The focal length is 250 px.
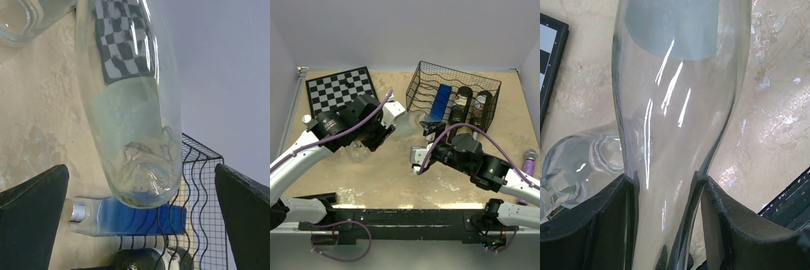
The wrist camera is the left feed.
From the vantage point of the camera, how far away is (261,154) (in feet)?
2.033

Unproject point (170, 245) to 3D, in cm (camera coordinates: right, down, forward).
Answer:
(8.6, 26.3, 59.3)

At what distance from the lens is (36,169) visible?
379 mm

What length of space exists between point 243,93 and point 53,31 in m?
0.473

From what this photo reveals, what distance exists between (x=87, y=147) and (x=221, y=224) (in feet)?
1.494

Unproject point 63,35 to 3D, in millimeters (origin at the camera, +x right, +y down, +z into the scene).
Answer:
(-130, -179, 461)

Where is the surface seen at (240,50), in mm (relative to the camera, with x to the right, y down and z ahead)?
(275, -220, 647)

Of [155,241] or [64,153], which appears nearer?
[64,153]

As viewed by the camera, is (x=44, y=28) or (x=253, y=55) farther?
(x=253, y=55)

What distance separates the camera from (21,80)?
1.260 feet

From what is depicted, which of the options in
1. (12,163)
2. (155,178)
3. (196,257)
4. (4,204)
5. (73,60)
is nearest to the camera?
(4,204)

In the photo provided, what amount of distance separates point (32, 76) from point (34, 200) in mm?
339

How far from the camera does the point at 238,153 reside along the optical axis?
65.4 centimetres

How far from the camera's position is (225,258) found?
0.680 m

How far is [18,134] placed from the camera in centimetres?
36.6

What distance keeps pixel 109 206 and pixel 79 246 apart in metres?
0.103

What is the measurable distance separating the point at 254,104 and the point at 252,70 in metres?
0.086

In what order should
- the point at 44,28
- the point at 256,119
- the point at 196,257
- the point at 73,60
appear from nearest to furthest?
the point at 44,28
the point at 73,60
the point at 256,119
the point at 196,257

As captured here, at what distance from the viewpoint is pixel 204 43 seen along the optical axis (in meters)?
0.705

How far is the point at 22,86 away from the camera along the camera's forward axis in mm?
385

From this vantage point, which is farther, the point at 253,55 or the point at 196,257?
the point at 196,257

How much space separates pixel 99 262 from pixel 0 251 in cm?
40.0

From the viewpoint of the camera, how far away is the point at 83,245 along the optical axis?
16.39 inches
